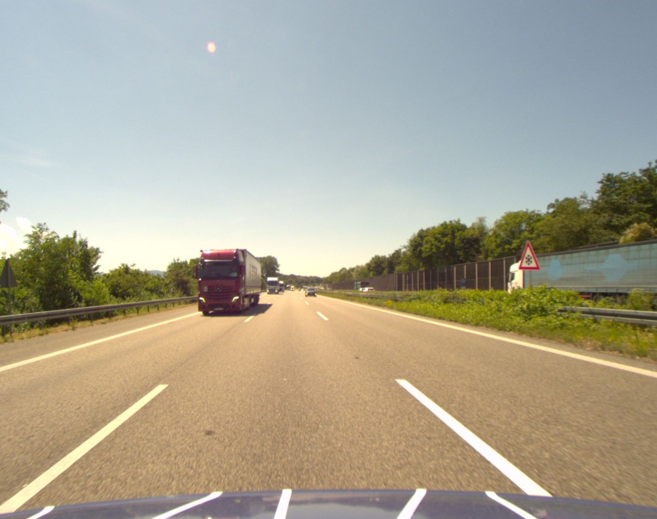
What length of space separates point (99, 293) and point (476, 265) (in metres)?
54.7

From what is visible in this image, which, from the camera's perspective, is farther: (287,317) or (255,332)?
(287,317)

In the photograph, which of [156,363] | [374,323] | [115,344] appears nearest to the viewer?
[156,363]

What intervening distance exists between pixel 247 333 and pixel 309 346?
380 centimetres

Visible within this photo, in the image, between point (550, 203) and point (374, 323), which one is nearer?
point (374, 323)

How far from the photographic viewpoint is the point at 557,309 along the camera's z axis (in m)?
12.9

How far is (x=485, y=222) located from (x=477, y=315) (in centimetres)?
5456

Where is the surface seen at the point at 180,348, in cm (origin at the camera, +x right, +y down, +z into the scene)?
(-417, 250, 1050)

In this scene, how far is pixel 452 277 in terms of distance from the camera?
7214 centimetres

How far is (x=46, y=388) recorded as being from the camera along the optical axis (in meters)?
6.23

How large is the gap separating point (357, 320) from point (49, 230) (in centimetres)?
1685

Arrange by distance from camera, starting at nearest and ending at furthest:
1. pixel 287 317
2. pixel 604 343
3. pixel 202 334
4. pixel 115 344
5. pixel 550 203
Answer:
pixel 604 343 → pixel 115 344 → pixel 202 334 → pixel 287 317 → pixel 550 203

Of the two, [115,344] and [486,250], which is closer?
[115,344]

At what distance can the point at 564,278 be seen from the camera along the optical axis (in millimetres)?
30971

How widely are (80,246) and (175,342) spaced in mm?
16137

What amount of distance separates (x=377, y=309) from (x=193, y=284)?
3129cm

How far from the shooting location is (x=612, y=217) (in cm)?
4056

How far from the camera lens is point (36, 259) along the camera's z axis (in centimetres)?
1877

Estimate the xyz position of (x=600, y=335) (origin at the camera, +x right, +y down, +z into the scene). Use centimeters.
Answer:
(647, 190, 1020)

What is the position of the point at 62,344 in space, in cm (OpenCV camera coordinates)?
(-845, 269, 1148)

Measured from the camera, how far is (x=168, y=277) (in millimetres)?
48447

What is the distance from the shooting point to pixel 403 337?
40.3 feet

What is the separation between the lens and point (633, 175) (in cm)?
4331
